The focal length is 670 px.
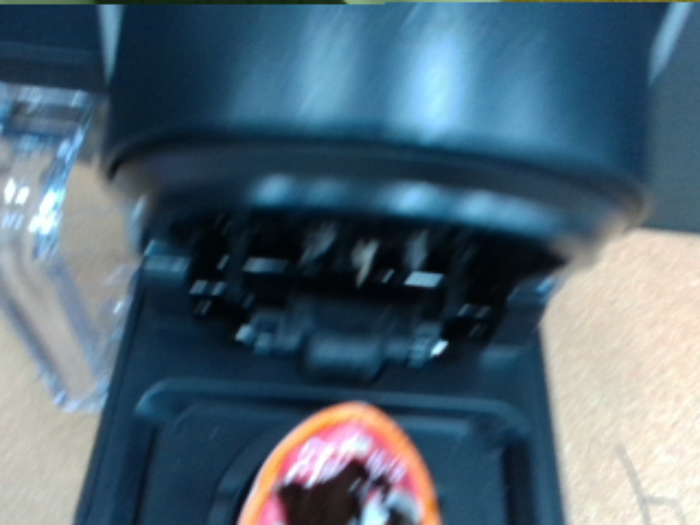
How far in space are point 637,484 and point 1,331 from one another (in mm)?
449

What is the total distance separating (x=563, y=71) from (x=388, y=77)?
0.086 ft

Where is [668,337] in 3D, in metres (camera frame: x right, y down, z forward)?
(0.241, 0.060, 0.529)

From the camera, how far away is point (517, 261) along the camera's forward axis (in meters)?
0.17

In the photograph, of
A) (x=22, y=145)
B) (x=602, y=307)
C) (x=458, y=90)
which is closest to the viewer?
(x=458, y=90)

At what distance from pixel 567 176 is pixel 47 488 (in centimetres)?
41.5

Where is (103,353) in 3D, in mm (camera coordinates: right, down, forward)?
(-98, 35, 258)

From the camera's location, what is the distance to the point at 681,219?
1.871ft

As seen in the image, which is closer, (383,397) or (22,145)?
(383,397)

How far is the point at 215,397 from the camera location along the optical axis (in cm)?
18.0

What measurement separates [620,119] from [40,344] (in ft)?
0.71

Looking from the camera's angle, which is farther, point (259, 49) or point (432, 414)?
point (432, 414)

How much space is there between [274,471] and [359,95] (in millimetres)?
103

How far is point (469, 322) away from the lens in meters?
0.20

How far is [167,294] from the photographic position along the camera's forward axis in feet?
0.58

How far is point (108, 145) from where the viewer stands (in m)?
0.12

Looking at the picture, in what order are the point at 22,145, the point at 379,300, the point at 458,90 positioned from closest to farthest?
the point at 458,90, the point at 379,300, the point at 22,145

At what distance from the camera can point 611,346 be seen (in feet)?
1.70

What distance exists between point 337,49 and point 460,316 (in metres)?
0.12

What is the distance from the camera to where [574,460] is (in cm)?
46.4

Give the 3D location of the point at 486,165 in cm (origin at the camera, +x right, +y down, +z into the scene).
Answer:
(1.8, -1.4, 9.4)

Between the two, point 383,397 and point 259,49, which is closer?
point 259,49

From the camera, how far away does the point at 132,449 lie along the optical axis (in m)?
0.17
